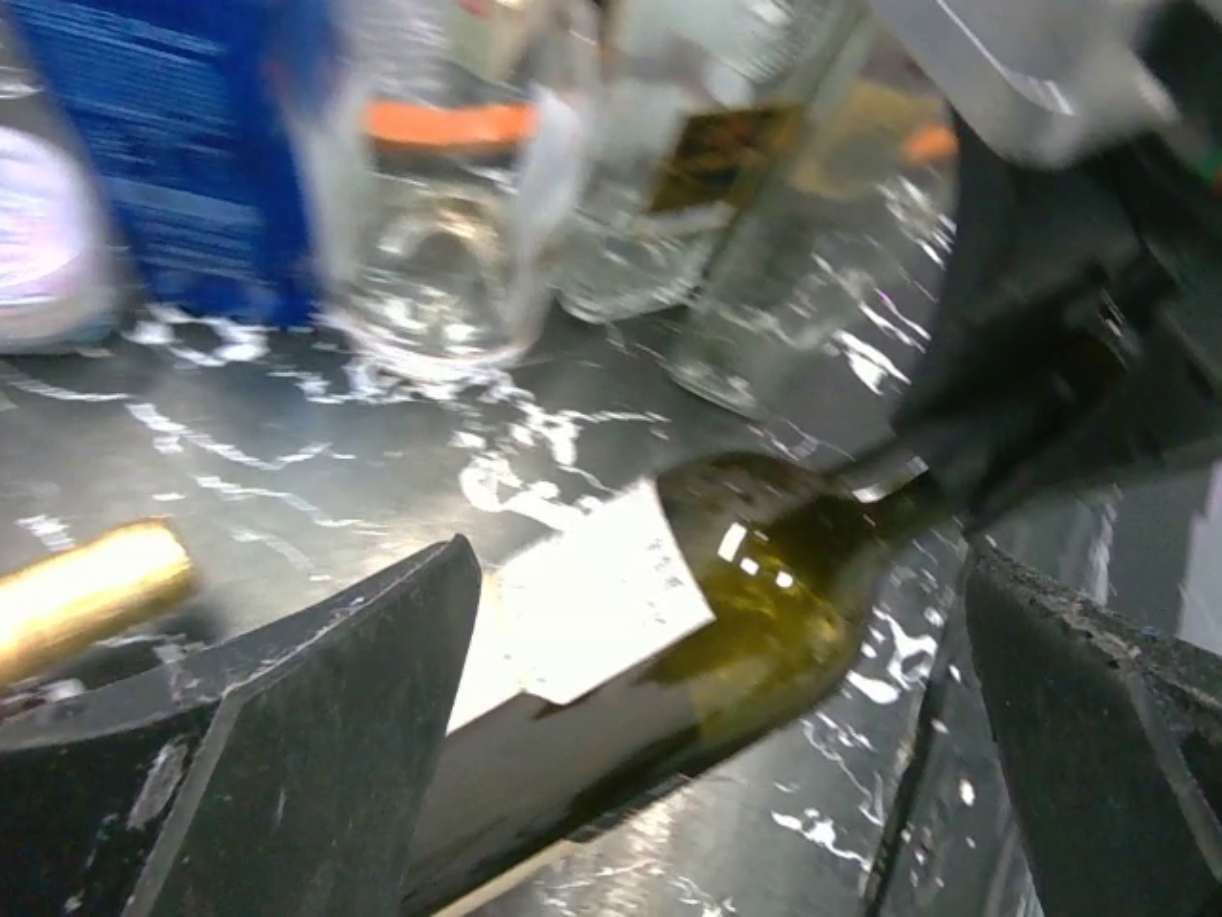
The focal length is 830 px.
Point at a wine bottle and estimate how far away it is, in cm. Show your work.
Pixel: (673, 621)
Endpoints: (572, 529), (711, 764)
Size in the image = √((711 − 572)² + (764 − 529)²) = 273 px
Real size ≈ 6.6 cm
Depth = focal length × real size ÷ size in the image = 830 × 6.6 ÷ 273 = 20.1 cm
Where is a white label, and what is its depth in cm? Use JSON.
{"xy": [592, 602], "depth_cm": 19.1}
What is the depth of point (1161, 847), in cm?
8.3
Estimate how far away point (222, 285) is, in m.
0.301
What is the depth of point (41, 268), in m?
0.263
